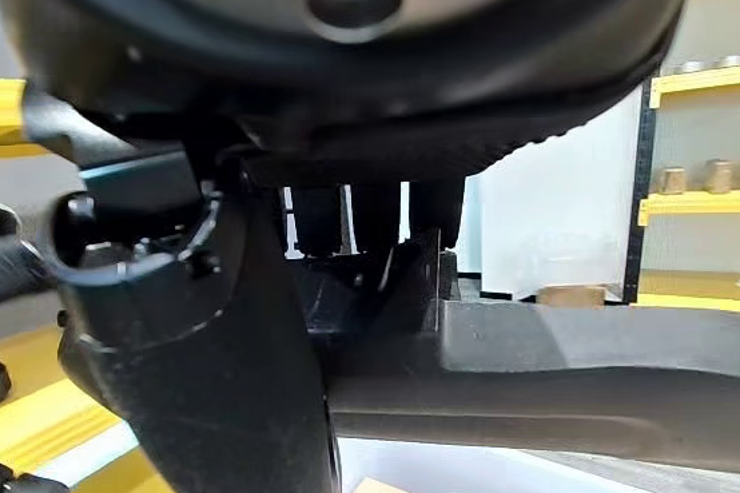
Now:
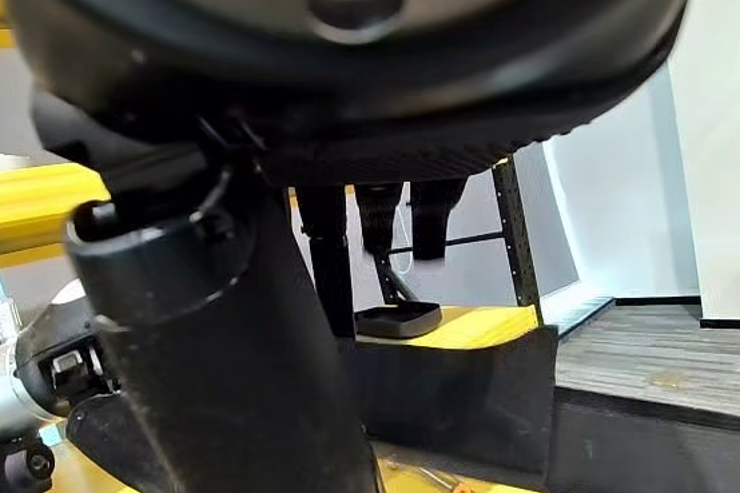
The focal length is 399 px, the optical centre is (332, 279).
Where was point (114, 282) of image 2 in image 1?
on the gripper
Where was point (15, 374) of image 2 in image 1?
out of view
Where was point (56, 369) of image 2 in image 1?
out of view
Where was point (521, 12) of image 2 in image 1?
on the gripper
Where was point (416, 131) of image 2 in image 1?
on the gripper
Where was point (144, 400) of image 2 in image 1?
on the gripper
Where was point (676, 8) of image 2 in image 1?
on the gripper
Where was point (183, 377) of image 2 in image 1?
on the gripper
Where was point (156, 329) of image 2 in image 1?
on the gripper
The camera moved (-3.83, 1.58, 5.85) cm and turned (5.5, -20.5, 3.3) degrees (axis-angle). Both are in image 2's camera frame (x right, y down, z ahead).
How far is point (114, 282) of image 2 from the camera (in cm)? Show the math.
Same point in image 1: it moves with the camera, so can't triangulate
Estimated depth ≈ 5.6 cm
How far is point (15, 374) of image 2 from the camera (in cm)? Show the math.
Same point in image 1: out of view, so can't triangulate
Estimated depth ≈ 17.7 cm
